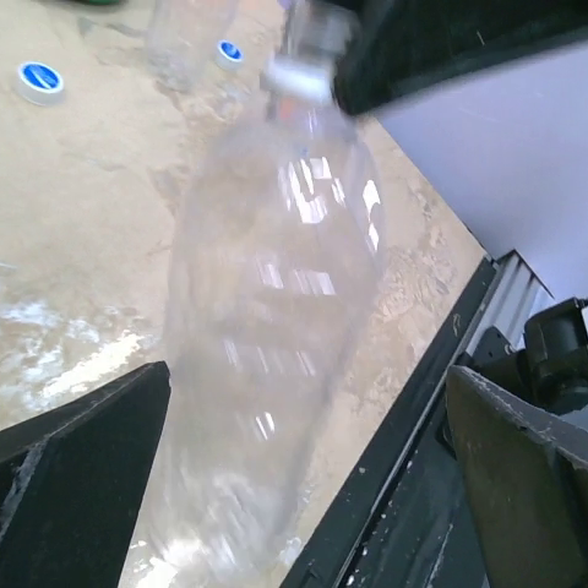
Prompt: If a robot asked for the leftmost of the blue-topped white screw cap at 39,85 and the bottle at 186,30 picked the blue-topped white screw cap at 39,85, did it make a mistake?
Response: no

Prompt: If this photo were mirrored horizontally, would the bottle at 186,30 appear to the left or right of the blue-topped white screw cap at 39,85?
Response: left

